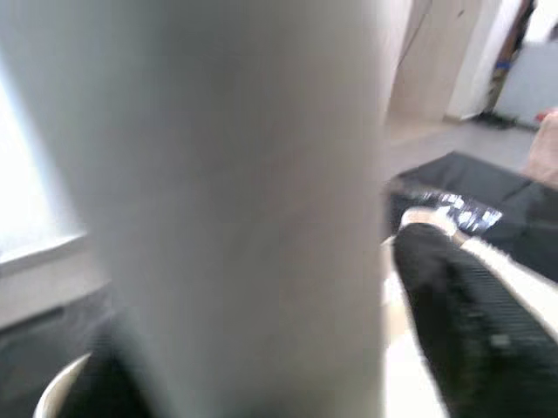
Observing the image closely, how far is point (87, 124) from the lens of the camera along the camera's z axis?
5.1 cm

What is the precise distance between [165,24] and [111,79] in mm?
11

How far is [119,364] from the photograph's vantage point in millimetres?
65

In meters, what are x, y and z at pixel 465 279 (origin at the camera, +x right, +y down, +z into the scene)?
(0.034, 0.013, 0.066)

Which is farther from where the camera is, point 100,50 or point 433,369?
point 433,369

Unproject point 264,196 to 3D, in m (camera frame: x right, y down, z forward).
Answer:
(-0.002, -0.002, 0.053)

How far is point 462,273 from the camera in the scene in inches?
2.64

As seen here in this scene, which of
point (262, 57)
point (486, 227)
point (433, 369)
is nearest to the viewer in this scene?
point (262, 57)

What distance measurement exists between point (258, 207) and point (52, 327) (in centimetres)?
31.2

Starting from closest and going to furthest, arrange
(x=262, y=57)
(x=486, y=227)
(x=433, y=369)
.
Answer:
1. (x=262, y=57)
2. (x=433, y=369)
3. (x=486, y=227)

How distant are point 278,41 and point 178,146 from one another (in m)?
0.019

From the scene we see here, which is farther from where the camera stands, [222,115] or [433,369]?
[433,369]

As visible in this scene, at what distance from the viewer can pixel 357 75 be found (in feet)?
0.176

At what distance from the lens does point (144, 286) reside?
6.0cm

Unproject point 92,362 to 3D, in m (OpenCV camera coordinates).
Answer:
(-0.033, 0.028, 0.064)

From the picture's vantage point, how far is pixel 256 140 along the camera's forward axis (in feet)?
0.164

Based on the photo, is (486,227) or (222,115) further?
(486,227)

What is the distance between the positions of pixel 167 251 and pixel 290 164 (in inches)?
0.92

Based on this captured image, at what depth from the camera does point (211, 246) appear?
5.5 cm

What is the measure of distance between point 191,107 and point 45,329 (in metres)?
0.318

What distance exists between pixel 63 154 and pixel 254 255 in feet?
0.109

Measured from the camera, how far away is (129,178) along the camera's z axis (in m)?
0.053

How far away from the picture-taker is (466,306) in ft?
0.210
